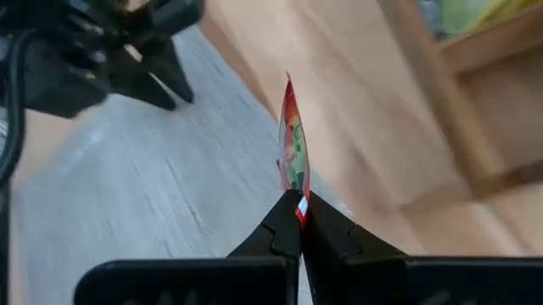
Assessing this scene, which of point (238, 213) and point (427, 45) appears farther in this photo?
point (238, 213)

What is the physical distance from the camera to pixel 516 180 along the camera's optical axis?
15.5 cm

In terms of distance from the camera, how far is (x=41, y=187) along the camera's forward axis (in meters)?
0.381

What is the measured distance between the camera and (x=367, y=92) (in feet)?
0.696

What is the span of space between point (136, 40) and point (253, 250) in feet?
0.734

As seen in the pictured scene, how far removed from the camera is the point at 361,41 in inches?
8.97

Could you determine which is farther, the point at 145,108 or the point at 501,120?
the point at 145,108

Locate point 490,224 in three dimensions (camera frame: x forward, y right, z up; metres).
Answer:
(0.156, 0.125, -0.041)

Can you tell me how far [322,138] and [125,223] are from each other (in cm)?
22.4

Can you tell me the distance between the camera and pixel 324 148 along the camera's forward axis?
21.5cm

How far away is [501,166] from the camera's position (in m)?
0.160

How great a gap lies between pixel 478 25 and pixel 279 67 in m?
0.152

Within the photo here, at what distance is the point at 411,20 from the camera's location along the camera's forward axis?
20.5cm

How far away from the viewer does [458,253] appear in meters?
0.160

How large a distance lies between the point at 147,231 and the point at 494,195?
0.930 feet

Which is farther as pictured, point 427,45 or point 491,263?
point 427,45

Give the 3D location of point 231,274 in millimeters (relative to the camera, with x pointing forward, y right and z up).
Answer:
(34, -5, -15)
